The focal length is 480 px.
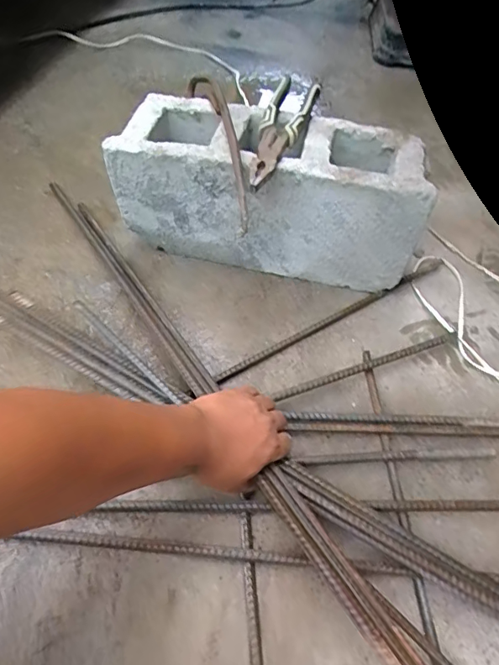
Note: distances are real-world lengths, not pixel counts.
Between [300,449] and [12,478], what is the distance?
0.364m

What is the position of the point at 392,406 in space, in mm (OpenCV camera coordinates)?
(178, 92, 602)

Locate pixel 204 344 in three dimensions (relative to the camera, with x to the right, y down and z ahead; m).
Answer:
(-0.060, 0.016, 0.650)

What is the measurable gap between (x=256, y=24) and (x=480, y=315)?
95.0cm

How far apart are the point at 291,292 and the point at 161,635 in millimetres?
442

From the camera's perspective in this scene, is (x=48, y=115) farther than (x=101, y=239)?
Yes

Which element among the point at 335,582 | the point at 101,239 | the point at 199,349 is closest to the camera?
the point at 335,582

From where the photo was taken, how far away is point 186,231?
68.1cm

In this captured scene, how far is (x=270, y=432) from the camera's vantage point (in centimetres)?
47.7

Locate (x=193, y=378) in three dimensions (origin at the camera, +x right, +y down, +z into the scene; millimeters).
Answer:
(-68, 55, 587)

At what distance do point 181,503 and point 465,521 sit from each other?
309mm

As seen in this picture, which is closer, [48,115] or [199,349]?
[199,349]

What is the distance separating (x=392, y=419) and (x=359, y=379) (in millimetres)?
68

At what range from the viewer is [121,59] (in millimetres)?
1054

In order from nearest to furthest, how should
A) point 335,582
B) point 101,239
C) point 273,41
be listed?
1. point 335,582
2. point 101,239
3. point 273,41

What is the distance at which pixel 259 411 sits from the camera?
0.483 meters

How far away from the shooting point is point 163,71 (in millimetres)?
1009

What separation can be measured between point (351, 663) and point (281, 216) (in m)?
0.492

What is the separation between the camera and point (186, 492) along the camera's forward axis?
529mm

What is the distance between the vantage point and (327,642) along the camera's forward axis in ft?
1.508

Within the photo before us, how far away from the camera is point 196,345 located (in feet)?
2.127

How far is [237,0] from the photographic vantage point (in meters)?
1.247

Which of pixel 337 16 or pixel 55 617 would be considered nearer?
pixel 55 617
